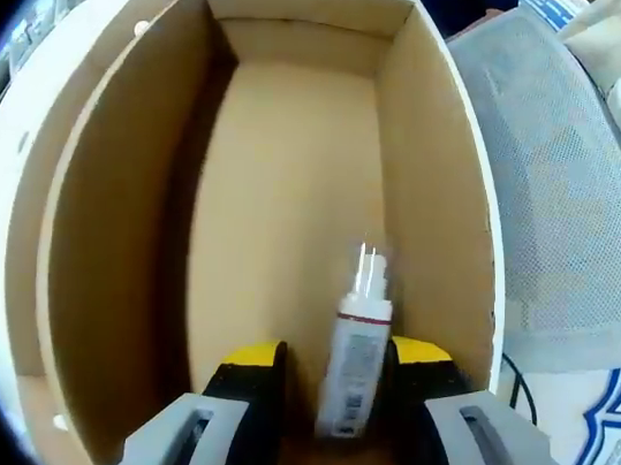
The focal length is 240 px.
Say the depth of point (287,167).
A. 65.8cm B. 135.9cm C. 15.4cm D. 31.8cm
C. 15.4cm
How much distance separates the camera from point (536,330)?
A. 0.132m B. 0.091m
A. 0.132m
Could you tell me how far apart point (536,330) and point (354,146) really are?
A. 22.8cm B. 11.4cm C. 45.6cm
A. 22.8cm
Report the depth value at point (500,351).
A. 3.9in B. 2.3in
B. 2.3in
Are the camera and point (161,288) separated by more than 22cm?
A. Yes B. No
B. No
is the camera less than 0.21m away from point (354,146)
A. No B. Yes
B. Yes
